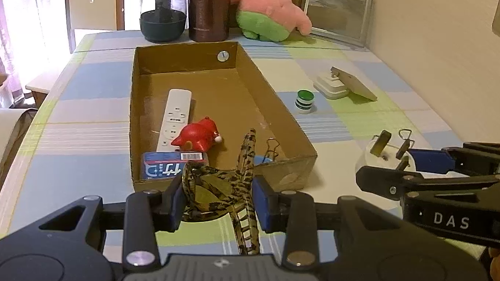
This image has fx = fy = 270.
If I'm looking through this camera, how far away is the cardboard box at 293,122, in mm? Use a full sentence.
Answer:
The cardboard box at 293,122 lies at roughly 364 mm from the camera.
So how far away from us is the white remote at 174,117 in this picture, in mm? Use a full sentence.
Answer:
The white remote at 174,117 appears at a camera distance of 425 mm.
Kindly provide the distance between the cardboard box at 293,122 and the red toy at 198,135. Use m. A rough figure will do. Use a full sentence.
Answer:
The distance of the cardboard box at 293,122 from the red toy at 198,135 is about 0.13 m.
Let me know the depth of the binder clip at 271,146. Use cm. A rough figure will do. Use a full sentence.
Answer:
The binder clip at 271,146 is at a depth of 41 cm.
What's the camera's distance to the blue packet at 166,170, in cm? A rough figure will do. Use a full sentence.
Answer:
From the viewpoint of this photo, the blue packet at 166,170 is 32 cm away.
